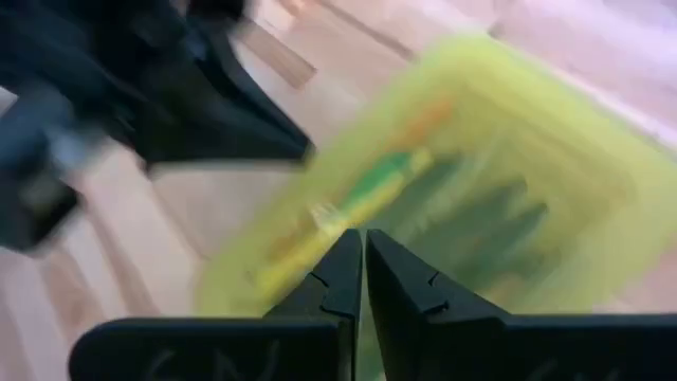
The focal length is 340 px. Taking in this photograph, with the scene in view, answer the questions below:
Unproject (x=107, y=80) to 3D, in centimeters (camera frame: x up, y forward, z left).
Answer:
(4.8, 14.8, 10.0)

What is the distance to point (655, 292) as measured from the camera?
16.5 cm

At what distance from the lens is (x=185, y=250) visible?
0.866ft

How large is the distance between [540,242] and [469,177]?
2.08 inches

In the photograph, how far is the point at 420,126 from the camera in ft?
0.752

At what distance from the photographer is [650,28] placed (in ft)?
0.656

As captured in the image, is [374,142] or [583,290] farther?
[374,142]

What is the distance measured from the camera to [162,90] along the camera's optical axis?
15.5 centimetres

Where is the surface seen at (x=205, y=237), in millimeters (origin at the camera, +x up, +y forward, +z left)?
(-35, 261, 99)

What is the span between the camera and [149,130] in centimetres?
16.1

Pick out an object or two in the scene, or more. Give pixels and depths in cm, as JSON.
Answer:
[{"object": "box", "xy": [464, 201], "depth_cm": 20.6}, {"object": "green marker", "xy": [382, 174], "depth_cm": 22.8}]

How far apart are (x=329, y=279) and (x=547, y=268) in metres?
0.161

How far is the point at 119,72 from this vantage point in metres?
0.150

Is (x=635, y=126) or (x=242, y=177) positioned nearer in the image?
(x=635, y=126)

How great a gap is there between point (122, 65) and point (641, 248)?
0.263 m

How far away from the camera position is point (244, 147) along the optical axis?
18.5cm

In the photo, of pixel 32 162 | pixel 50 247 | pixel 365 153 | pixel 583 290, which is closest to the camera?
pixel 32 162

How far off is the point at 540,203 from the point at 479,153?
44 millimetres
